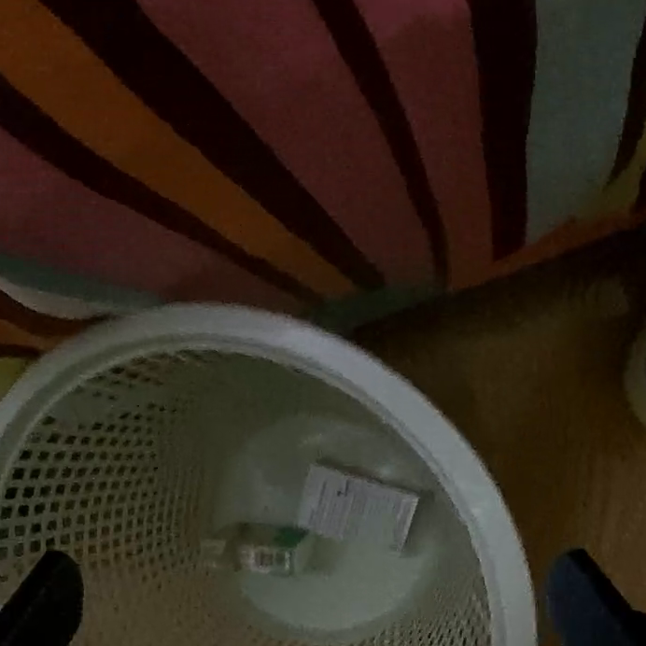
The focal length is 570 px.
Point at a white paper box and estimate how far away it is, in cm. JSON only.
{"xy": [359, 508], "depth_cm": 39.2}
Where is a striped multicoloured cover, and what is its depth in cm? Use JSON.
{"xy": [121, 63], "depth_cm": 8.8}
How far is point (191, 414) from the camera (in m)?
0.312
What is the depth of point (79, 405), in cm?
23.3
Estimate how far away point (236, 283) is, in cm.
20.1
